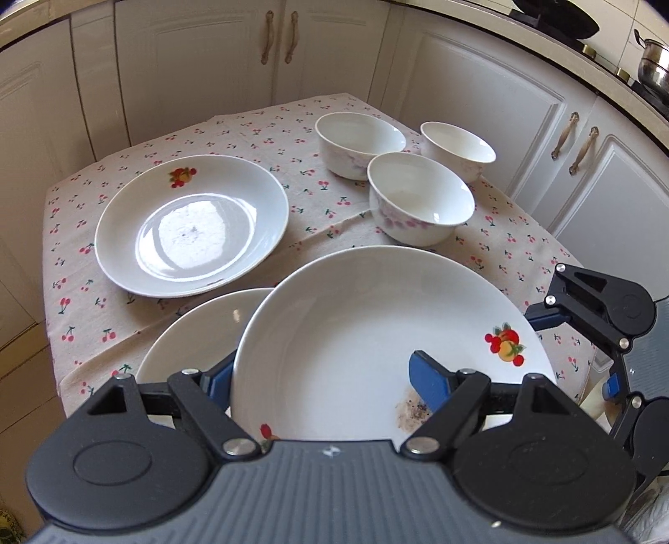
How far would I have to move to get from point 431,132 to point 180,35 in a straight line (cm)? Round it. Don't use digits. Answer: Fifty-two centimetres.
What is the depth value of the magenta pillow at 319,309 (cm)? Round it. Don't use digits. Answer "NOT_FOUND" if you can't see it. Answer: NOT_FOUND
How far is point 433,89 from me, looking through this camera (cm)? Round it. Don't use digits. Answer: Seventy-four centimetres.
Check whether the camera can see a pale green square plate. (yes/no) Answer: No.
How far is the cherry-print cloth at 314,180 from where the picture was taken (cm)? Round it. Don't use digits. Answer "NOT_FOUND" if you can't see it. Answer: Thirty-four centimetres.
